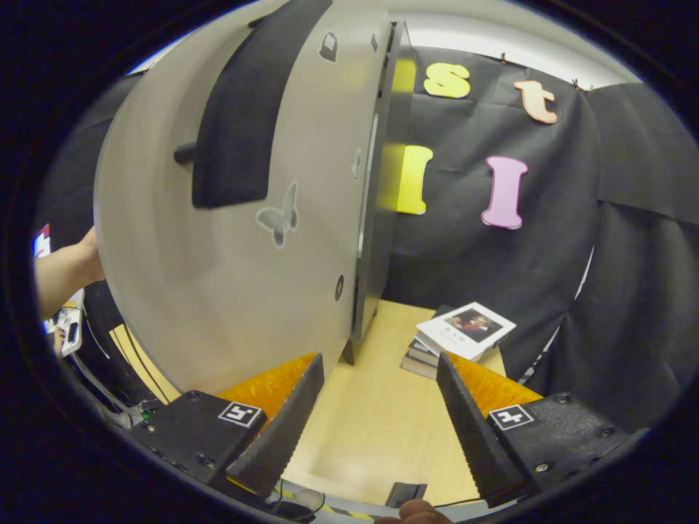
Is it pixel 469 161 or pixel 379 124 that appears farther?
pixel 469 161

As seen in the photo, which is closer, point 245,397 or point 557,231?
point 245,397

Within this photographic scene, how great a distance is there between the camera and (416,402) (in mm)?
391

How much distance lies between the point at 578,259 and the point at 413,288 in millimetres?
698

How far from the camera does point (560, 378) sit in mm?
524

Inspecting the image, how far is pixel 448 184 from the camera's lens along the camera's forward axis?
0.736 metres

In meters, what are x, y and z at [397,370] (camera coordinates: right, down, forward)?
(0.107, 0.292, 0.489)

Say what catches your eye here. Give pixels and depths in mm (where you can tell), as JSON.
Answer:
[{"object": "wooden table", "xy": [378, 422], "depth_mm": 346}, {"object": "dark bar handle", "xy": [245, 124]}]

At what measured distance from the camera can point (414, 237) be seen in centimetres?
81.8

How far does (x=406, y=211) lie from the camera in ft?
2.528

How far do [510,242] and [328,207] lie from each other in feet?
2.466

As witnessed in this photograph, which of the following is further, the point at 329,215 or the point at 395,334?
the point at 395,334

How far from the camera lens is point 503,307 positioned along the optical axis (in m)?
0.758

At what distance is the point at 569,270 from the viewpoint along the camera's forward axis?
59.7cm

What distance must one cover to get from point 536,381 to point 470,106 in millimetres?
1373

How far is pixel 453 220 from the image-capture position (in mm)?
763

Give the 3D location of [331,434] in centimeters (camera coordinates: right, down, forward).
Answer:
(-4.8, 35.6, 31.9)

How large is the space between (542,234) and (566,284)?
0.259m
